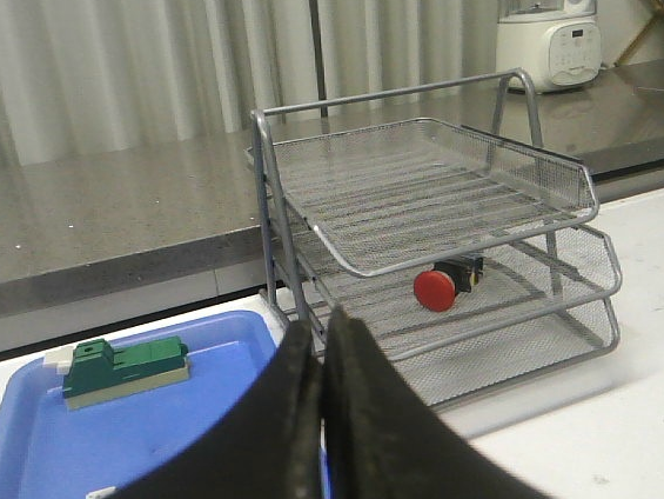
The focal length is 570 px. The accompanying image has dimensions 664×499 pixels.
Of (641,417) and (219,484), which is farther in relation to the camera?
(641,417)

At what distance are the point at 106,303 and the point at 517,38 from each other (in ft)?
3.89

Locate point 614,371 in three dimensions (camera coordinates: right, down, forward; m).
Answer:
(0.264, 0.114, 0.551)

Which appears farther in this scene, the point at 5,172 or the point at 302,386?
the point at 5,172

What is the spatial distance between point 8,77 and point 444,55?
106.8 centimetres

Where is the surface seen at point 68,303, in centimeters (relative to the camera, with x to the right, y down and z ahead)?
(-31.1, 6.3, 68.6)

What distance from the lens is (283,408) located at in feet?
0.28

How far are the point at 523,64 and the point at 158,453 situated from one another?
1.28 meters

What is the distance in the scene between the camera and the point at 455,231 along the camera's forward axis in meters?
0.51

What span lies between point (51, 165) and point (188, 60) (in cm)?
38.7

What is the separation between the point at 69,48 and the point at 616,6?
1.52 metres

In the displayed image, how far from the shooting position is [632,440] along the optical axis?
47.0 cm

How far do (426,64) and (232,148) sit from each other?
698 millimetres

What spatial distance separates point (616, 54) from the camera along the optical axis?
1.78 meters

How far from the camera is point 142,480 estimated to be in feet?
0.21

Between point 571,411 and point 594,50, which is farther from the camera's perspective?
point 594,50

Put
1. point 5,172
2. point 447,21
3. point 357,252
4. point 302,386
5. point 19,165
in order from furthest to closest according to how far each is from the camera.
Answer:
1. point 447,21
2. point 19,165
3. point 5,172
4. point 357,252
5. point 302,386

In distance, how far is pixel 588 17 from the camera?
1.40 metres

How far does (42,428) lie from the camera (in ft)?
1.81

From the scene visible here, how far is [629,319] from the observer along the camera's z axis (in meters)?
0.62

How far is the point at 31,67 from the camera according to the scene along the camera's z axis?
1171mm

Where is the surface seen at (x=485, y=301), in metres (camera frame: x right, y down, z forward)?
(0.174, 0.059, 0.656)

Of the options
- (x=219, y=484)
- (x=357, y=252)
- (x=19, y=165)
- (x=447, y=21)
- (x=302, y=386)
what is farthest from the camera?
(x=447, y=21)
